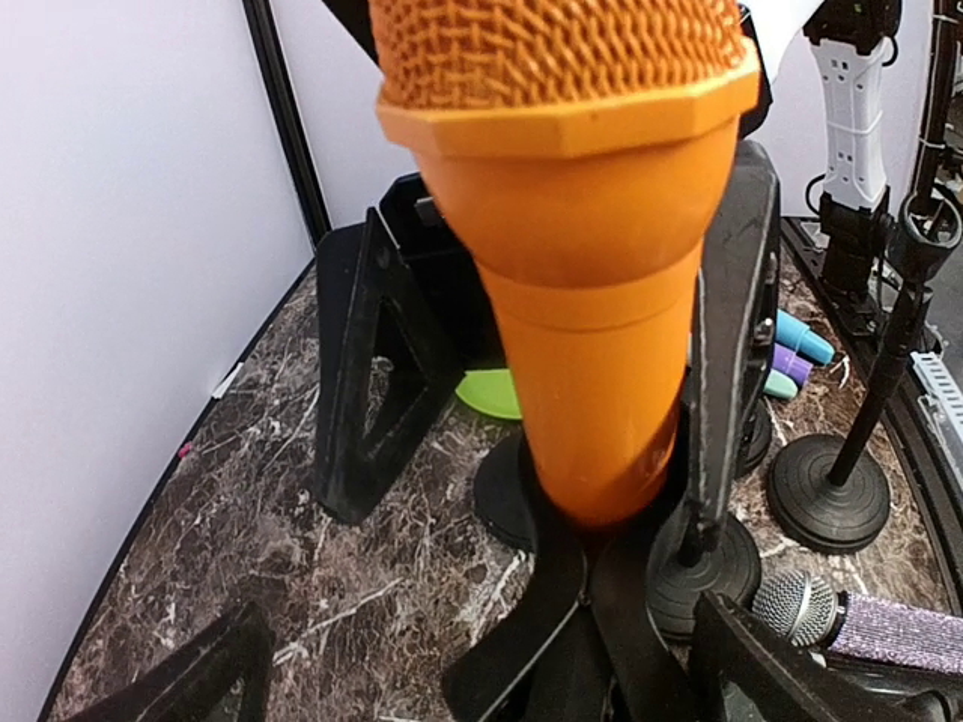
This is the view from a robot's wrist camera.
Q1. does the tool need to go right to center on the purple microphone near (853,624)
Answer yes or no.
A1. yes

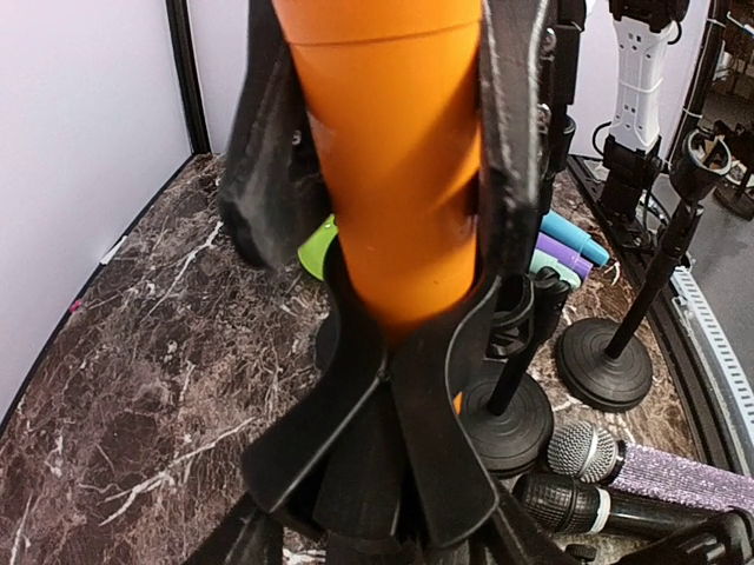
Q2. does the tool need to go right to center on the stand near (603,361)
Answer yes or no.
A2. yes

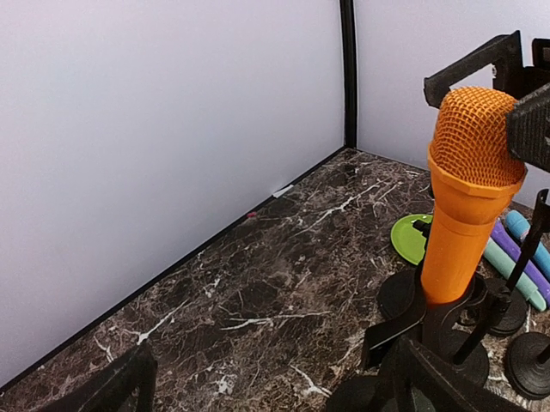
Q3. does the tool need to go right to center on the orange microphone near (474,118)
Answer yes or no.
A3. yes

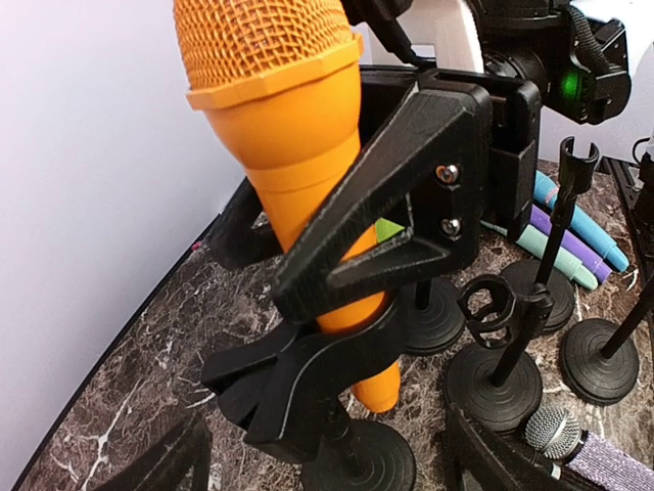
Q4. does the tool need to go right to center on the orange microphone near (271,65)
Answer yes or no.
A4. no

